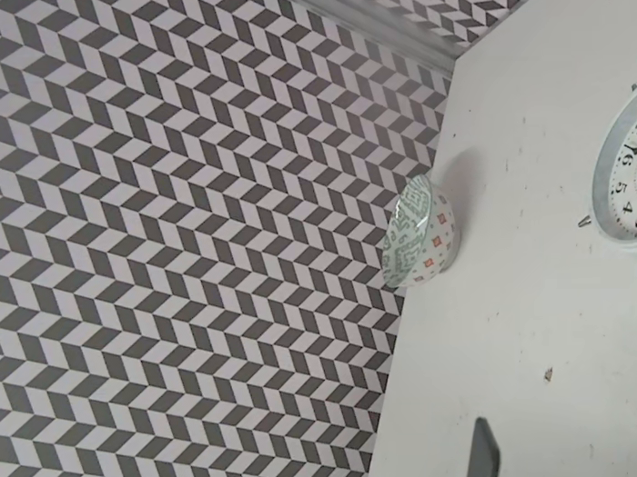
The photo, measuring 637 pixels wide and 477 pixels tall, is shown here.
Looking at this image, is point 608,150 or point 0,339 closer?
point 608,150

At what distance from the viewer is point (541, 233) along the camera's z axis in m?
0.469

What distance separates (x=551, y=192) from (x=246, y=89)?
0.404 meters

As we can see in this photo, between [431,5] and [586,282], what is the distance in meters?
0.439

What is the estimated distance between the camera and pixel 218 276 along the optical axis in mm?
722

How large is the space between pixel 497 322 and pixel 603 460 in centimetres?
17.0

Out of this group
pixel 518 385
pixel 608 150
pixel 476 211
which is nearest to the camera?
pixel 608 150

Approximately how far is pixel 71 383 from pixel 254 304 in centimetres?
20.5

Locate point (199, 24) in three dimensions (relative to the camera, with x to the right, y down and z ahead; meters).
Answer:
(-0.126, -0.222, 0.745)

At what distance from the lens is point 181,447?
0.690 m

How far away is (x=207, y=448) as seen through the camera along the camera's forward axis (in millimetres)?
698

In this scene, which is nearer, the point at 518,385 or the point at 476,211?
the point at 518,385

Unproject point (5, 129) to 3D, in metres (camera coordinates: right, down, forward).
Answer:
(-0.307, -0.097, 0.679)

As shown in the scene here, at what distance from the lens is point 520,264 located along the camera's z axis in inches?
19.18

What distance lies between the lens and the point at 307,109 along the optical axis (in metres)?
0.770

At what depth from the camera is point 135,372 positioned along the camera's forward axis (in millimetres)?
686

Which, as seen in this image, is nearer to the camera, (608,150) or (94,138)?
(608,150)

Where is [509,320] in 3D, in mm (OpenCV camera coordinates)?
(158, 63, 477)

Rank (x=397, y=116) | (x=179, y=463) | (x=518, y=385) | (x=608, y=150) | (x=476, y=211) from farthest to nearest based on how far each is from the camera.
1. (x=397, y=116)
2. (x=179, y=463)
3. (x=476, y=211)
4. (x=518, y=385)
5. (x=608, y=150)

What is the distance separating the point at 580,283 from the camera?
0.407 metres

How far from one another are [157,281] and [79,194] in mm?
114

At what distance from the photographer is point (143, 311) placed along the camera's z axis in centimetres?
69.6

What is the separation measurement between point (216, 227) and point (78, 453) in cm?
26.8
